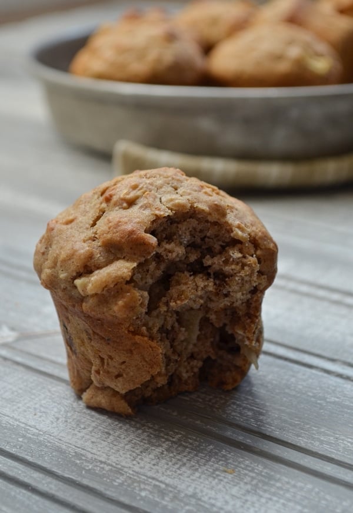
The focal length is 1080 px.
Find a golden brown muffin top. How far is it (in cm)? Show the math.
Location: (129, 228)
Edges: (34, 256), (246, 205)
Size in pixels = sqrt((246 - 34)^2 + (256 - 205)^2) = 218 px
Real size: about 6.1 cm
Depth = focal length * real size / size in pixels = 1080 * 6.1 / 218 = 30.2 cm
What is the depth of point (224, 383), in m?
0.323
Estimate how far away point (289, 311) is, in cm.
37.3
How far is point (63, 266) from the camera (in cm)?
29.7
